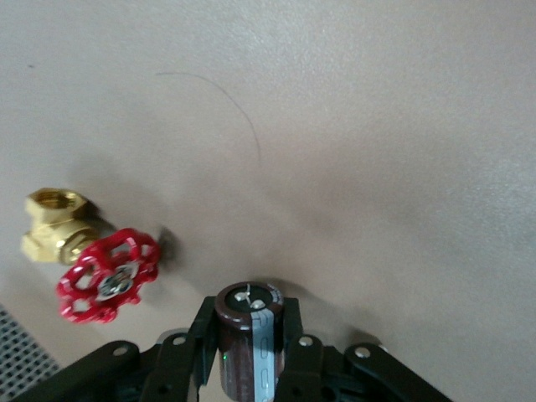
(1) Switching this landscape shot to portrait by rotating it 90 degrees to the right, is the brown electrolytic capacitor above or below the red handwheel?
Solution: below
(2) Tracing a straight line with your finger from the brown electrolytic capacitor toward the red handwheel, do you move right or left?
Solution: left
